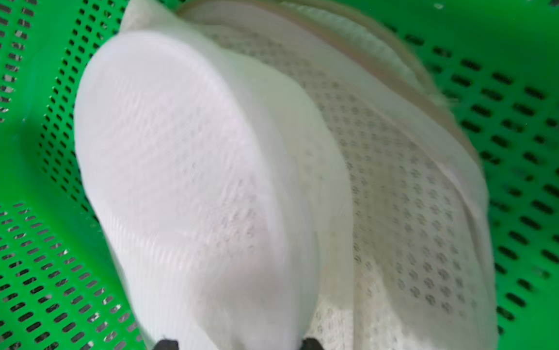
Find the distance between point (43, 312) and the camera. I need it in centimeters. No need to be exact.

16 centimetres

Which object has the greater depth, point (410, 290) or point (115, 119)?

point (410, 290)

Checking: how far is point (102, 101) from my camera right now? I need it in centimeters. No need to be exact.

12 centimetres

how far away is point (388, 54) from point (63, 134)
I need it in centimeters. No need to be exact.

21 centimetres

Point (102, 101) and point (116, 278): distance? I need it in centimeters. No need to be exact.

11 centimetres

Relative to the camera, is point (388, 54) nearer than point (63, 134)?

yes

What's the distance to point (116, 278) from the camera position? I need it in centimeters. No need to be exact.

19 centimetres

